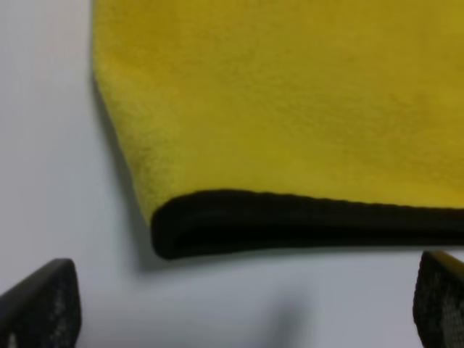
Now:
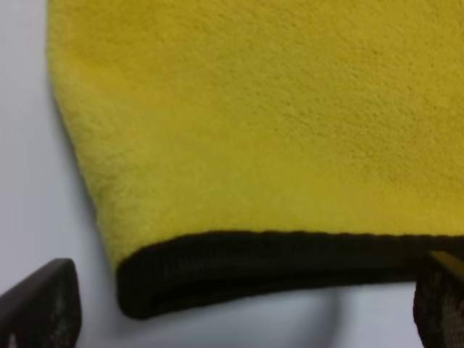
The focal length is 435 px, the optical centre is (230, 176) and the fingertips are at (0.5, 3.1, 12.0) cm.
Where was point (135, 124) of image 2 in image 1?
[163, 110]
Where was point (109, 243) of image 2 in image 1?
[146, 197]
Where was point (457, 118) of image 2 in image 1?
[420, 113]
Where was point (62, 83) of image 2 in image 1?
[106, 79]
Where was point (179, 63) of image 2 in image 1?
[194, 66]
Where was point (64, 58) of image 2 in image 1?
[106, 60]
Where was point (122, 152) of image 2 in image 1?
[155, 130]
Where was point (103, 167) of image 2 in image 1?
[140, 142]
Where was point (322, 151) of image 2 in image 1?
[308, 137]
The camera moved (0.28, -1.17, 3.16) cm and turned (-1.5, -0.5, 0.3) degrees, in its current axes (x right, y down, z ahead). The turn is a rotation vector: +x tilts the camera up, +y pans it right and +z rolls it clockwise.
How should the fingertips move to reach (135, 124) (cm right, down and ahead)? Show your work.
Same point in image 1: (163, 110)
Lens distortion: small
Without the rotation = (163, 110) rotated by (1.5, 0.5, -0.3) degrees = (166, 99)
Disparity in x = 166 - 135 = 31 px
Pixels from centre = 166 - 230 = -64 px
Depth = (focal length · move right - pixels from centre · move ahead) / disparity = (435 · 0.28 - (-64) · 3.16) / 31 = (121.8 - (-202.24)) / 31 = 324.04 / 31 = 10.5 cm
Right of the camera = (x - centre x) · depth / focal length = (135 - 230) · 10.5 / 435 = -2.3 cm
Down from the camera = (y - centre y) · depth / focal length = (124 - 176) · 10.5 / 435 = -1.3 cm
From the fingertips = (right, down, depth) - fingertips = (-2.3, -1.3, 10.5) - (0.5, 3.1, 12.0) = (-2.8, -4.4, -1.5) cm
Between the fingers? no
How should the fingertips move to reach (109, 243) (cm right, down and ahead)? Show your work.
Same point in image 1: (146, 197)
Lens distortion: small
Without the rotation = (146, 197) rotated by (1.5, 0.5, -0.3) degrees = (150, 186)
Disparity in y = 186 - 243 = -57 px
Pixels from centre = 186 - 176 = 10 px
Depth = (focal length · move down - pixels from centre · move ahead) / disparity = (435 · (-1.17) - 10 · 3.16) / (-57) = (-508.95 - 31.6) / (-57) = -540.55 / (-57) = 9.5 cm
Right of the camera = (x - centre x) · depth / focal length = (109 - 230) · 9.5 / 435 = -2.6 cm
Down from the camera = (y - centre y) · depth / focal length = (243 - 176) · 9.5 / 435 = 1.5 cm
From the fingertips = (right, down, depth) - fingertips = (-2.6, 1.5, 9.5) - (0.5, 3.1, 12.0) = (-3.1, -1.6, -2.5) cm
Between the fingers? no
